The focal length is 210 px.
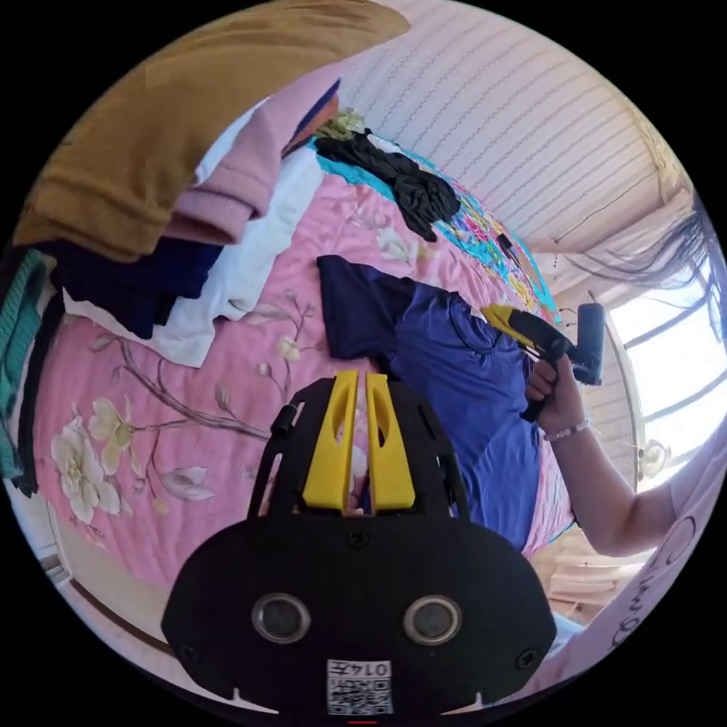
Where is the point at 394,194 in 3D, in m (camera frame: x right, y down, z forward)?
(0.082, -0.496, 0.475)

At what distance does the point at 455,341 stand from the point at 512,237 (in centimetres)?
144.8

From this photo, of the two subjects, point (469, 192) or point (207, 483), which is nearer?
point (207, 483)

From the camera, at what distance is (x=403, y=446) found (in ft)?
0.26

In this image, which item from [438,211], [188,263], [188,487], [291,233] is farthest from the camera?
[438,211]

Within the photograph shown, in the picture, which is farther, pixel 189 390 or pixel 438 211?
pixel 438 211

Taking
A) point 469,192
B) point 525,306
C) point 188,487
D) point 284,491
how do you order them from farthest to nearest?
point 469,192 → point 525,306 → point 188,487 → point 284,491

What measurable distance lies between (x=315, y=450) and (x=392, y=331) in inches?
9.88

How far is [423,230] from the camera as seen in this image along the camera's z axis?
45.0 cm

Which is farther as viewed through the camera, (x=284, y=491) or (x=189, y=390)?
(x=189, y=390)

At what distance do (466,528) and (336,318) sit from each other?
25.1 centimetres

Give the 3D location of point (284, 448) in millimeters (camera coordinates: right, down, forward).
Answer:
(-31, 29, 75)

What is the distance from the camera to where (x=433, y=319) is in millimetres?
363

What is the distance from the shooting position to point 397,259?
0.37 metres

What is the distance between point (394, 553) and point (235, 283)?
22.3 centimetres

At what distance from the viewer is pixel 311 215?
301mm

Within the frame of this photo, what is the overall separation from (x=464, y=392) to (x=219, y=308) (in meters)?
0.37

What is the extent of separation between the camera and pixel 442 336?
36.3cm

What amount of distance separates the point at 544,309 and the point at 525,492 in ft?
3.25

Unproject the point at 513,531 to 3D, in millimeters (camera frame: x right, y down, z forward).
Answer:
(298, 319, 291)

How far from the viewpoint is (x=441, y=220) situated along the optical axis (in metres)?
0.58

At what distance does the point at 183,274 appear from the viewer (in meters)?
0.11

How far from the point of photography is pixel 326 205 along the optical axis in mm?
324
